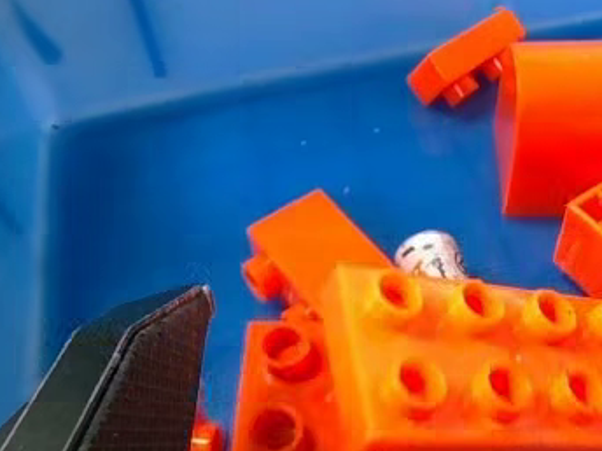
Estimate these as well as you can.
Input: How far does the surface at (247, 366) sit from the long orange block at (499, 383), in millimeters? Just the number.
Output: 45
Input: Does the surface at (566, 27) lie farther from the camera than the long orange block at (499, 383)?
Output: Yes
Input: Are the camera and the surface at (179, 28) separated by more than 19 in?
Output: No
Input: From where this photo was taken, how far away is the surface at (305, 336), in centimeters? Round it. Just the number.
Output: 13
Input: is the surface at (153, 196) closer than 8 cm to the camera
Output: No
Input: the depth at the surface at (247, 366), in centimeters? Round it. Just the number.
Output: 13
